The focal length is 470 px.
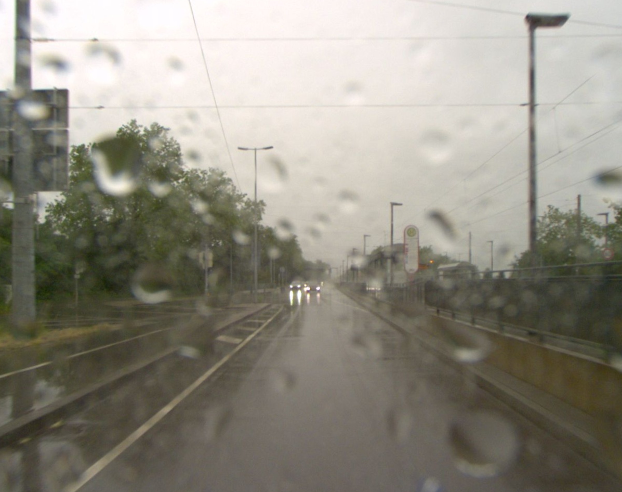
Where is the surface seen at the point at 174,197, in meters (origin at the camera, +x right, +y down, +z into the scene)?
(-11.42, -3.93, 39.17)

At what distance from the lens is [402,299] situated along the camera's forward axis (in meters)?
17.6

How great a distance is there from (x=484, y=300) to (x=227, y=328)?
9577mm

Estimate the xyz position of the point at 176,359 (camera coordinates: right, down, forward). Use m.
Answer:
(-2.96, 2.48, 10.00)

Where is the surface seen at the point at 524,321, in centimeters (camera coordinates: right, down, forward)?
(295, 108, 668)

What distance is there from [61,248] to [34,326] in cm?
2822

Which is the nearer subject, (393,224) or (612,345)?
(612,345)

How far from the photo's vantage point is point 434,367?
842cm

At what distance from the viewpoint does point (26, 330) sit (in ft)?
37.0

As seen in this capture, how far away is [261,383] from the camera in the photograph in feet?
25.2

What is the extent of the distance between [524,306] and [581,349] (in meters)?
1.53

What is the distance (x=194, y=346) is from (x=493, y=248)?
35.9 meters

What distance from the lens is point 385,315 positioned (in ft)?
62.3

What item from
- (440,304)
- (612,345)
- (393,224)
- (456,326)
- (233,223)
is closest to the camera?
(612,345)

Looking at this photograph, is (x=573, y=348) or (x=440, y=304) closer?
(x=573, y=348)

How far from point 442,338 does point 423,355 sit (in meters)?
1.04

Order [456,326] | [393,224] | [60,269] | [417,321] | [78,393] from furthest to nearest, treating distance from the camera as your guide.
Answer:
[60,269], [393,224], [417,321], [456,326], [78,393]

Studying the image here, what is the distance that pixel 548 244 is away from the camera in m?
59.6

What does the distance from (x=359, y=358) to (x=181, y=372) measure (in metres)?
3.58

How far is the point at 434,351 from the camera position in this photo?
374 inches

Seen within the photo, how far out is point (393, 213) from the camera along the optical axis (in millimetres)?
22016

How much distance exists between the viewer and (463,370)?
24.9 ft

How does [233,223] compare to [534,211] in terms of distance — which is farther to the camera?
[233,223]
